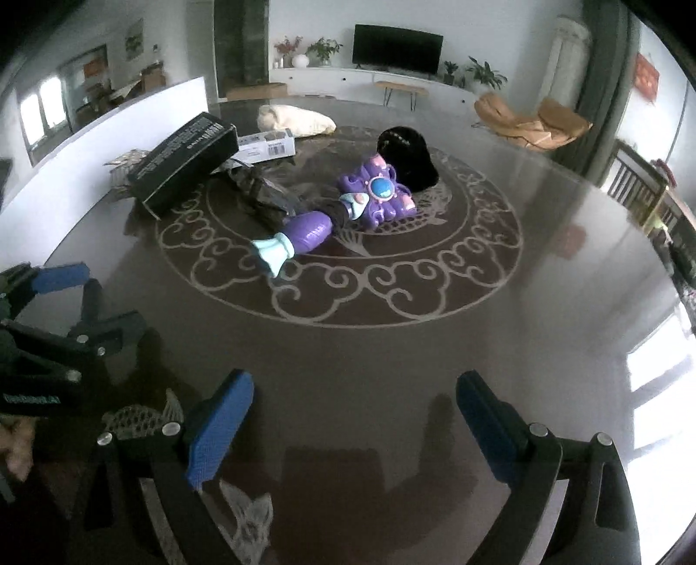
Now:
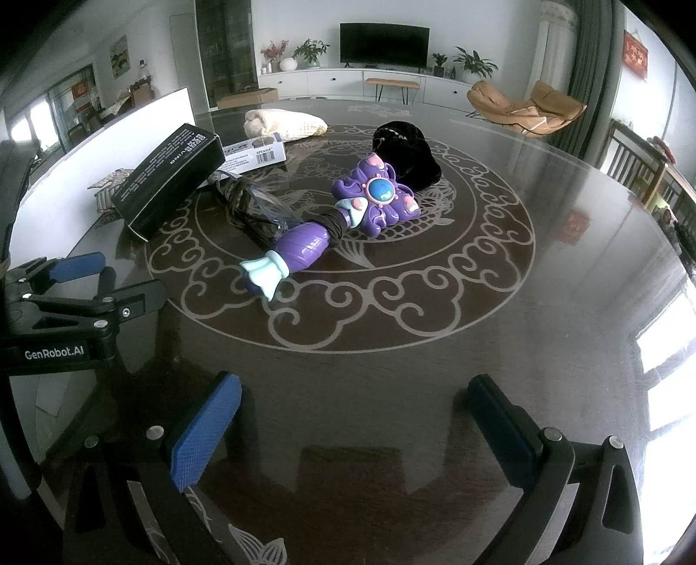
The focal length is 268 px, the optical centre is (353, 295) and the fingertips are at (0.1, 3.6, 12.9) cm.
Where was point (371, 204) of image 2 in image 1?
[372, 200]
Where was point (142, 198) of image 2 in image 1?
[158, 179]
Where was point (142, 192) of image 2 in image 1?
[158, 173]
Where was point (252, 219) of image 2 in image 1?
[261, 206]
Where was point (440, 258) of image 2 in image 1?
[430, 253]
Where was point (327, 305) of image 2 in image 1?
[326, 285]
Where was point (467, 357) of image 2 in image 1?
[449, 340]
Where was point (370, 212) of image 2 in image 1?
[370, 207]
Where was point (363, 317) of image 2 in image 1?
[357, 298]
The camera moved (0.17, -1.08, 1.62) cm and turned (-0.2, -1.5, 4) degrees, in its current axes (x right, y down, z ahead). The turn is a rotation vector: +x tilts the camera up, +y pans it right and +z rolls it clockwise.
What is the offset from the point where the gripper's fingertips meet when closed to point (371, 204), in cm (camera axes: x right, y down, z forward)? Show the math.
In image 1: (372, 200)
Lens distortion: small
Corrected for the turn = (372, 200) rotated by (0.2, 1.5, -4) degrees = (372, 197)
Shift in y = 197 - 204 = -7 px, too small to triangulate
Depth ≈ 15.2 cm
Right of the camera ≈ 1.1 cm
Down from the camera ≈ -5.4 cm
Offset = (right, down, depth) - fingertips = (1.1, -5.4, 15.2) - (0.1, 3.6, 12.9) = (1.0, -9.0, 2.3) cm
Between the fingers? no
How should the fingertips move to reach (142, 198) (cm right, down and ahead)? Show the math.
In image 1: (158, 179)
Lens distortion: too large to triangulate
Depth ≈ 14.1 cm
Right of the camera ≈ -15.4 cm
Down from the camera ≈ -7.1 cm
Offset = (right, down, depth) - fingertips = (-15.4, -7.1, 14.1) - (0.1, 3.6, 12.9) = (-15.5, -10.7, 1.2) cm
Between the fingers? no
